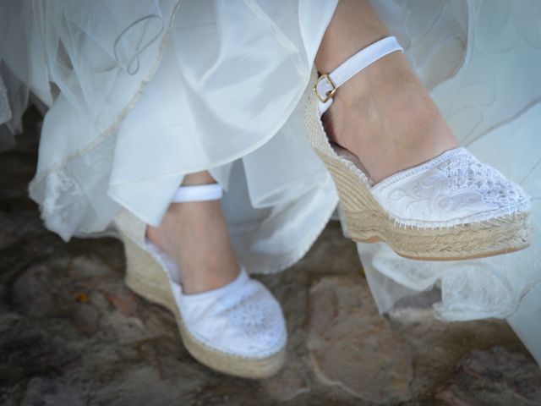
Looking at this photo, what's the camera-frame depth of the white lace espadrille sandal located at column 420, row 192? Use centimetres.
81.7
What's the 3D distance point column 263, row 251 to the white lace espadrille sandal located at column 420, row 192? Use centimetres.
33.4
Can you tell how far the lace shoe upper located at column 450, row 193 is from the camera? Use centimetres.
79.7
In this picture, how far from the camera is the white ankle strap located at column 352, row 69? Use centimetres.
85.3
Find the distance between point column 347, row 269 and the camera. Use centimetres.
112.3
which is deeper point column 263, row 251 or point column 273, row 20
point column 263, row 251
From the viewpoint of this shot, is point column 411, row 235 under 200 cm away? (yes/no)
yes
